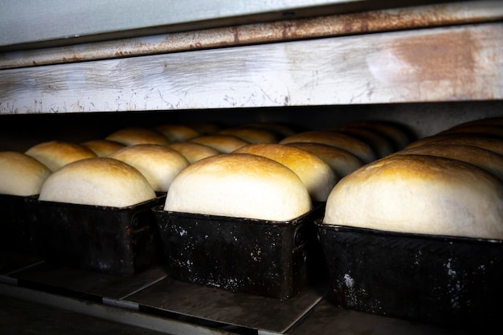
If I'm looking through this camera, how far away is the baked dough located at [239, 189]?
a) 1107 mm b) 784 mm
a) 1107 mm
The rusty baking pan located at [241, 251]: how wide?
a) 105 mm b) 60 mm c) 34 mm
a) 105 mm
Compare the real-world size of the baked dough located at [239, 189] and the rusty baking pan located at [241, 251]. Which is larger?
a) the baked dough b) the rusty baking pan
b) the rusty baking pan
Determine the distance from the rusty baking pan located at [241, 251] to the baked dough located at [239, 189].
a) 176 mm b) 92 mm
b) 92 mm
